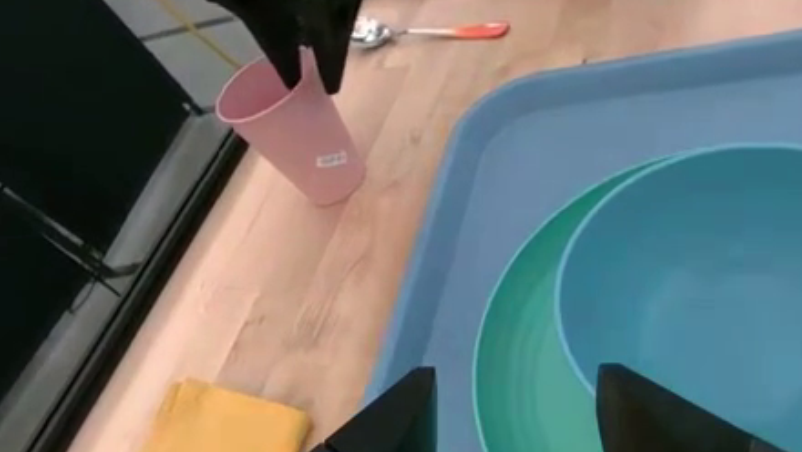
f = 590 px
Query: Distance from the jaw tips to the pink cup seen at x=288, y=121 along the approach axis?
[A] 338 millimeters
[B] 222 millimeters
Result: A
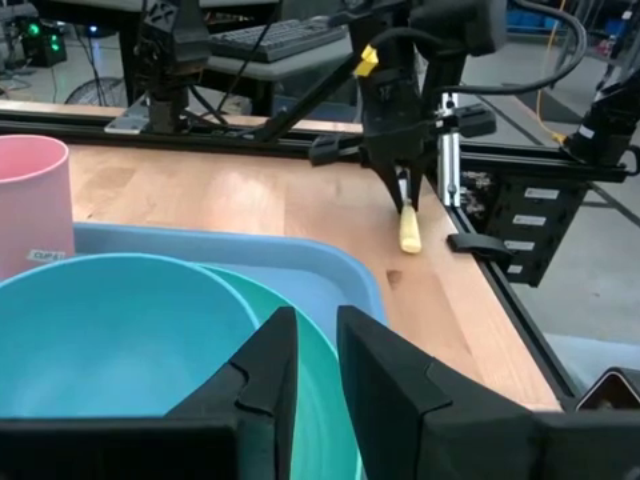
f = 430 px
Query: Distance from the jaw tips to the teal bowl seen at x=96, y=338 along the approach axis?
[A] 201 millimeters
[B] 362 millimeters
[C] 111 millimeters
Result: C
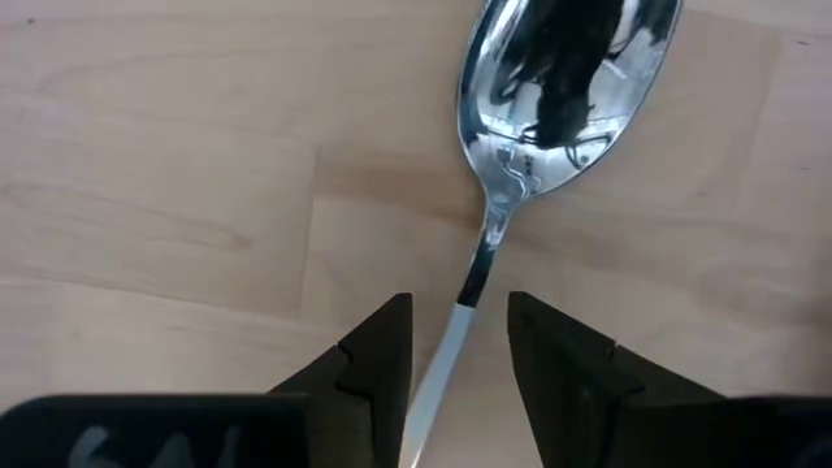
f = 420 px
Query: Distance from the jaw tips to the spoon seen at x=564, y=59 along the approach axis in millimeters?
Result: 16 millimeters
